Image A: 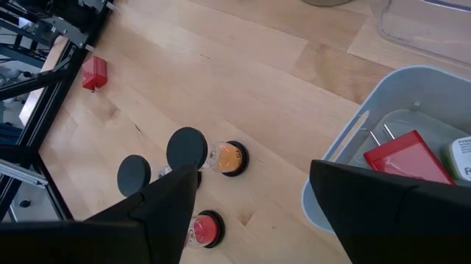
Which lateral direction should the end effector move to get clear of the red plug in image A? left
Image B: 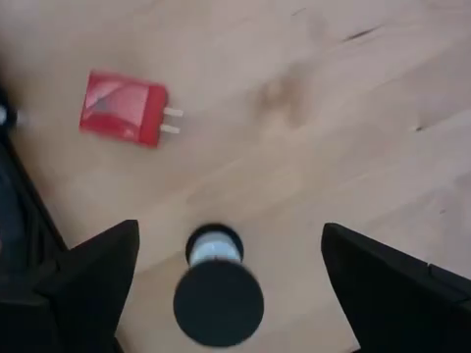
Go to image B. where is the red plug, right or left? left
